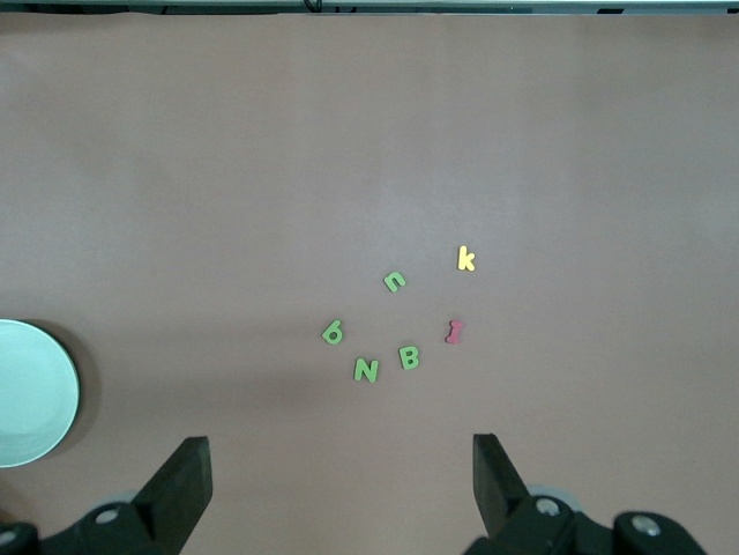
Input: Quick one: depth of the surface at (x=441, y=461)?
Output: approximately 642 mm
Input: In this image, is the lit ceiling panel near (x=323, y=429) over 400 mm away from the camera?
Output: This image doesn't seem to have a lit ceiling panel in it.
